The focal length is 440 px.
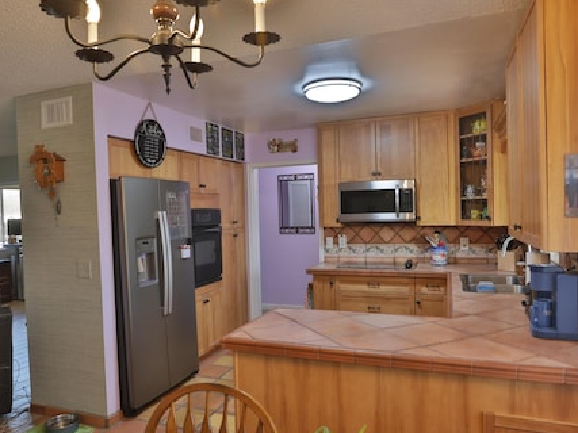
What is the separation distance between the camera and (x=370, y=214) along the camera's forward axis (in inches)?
168

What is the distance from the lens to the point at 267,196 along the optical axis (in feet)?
20.8

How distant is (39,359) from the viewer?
3021 mm

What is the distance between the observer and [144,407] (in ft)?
10.2

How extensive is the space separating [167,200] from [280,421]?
6.82 feet

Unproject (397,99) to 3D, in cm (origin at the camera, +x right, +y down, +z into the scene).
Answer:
(88, -95, 358)

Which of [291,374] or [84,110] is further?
[84,110]

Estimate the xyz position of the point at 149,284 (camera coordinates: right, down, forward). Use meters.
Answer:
(-1.02, 0.50, 3.14)

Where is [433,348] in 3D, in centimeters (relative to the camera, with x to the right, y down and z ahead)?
(54, 49, 163)

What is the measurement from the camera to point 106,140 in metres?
2.93

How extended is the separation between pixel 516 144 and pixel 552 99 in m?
0.54

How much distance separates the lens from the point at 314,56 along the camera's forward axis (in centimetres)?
248

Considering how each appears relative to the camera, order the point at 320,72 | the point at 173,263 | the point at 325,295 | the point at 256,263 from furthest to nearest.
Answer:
the point at 256,263 > the point at 325,295 > the point at 173,263 > the point at 320,72

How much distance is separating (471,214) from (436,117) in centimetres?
95

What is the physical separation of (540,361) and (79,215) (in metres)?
2.69

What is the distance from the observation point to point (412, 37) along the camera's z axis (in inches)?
89.1

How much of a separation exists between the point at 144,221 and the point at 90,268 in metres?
0.49

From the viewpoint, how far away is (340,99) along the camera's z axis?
3.05 meters

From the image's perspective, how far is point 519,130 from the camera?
1944 millimetres

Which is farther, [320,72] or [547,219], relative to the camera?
[320,72]

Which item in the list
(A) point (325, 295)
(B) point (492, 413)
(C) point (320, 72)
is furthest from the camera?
(A) point (325, 295)

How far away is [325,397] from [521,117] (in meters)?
1.41
